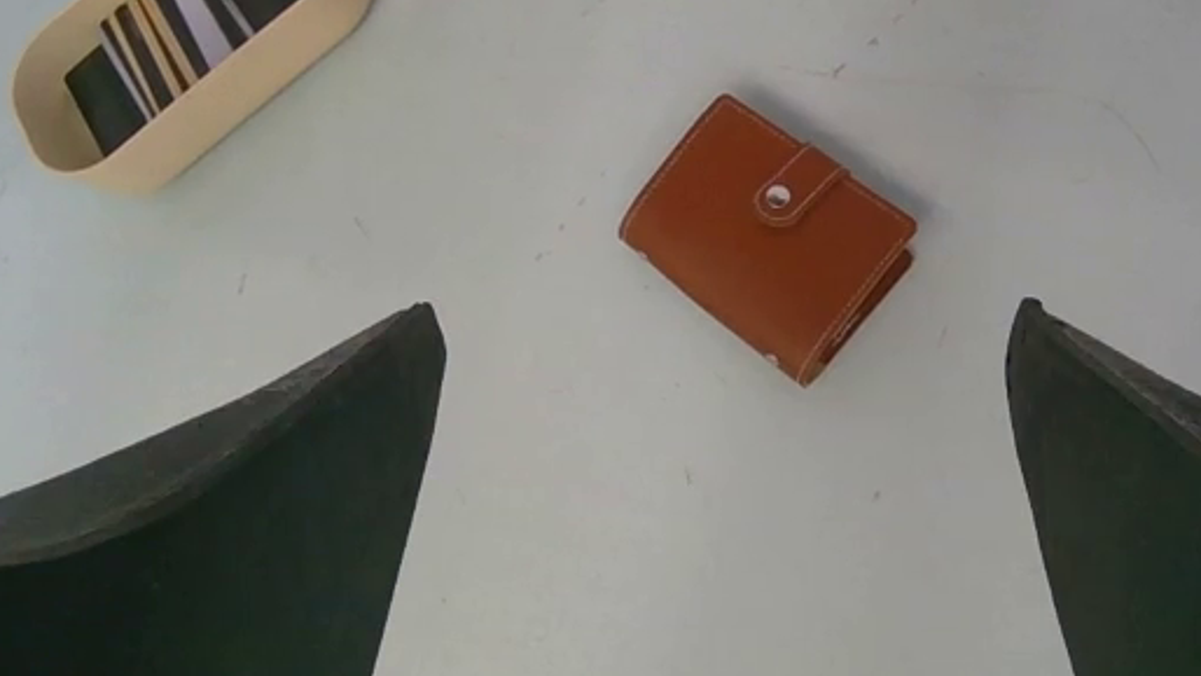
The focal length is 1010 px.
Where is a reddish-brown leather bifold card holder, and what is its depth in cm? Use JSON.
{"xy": [760, 228], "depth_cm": 40.9}
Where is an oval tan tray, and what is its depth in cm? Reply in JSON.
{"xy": [286, 47], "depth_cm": 48.7}
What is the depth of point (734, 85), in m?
0.456
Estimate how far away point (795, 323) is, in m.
0.393
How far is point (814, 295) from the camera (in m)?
0.395
